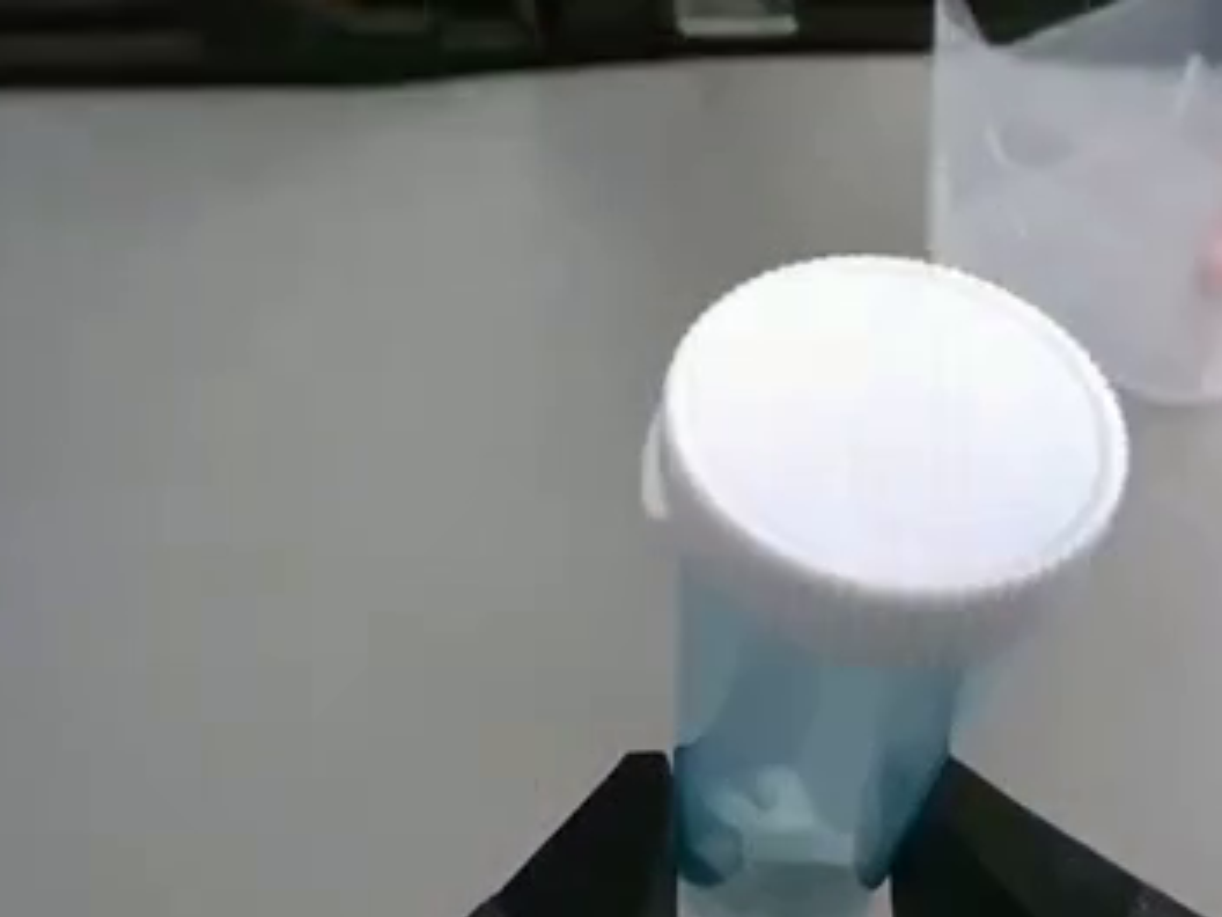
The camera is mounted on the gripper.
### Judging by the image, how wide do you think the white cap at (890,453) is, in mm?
23 millimeters

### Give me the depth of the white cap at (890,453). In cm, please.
5.7 centimeters

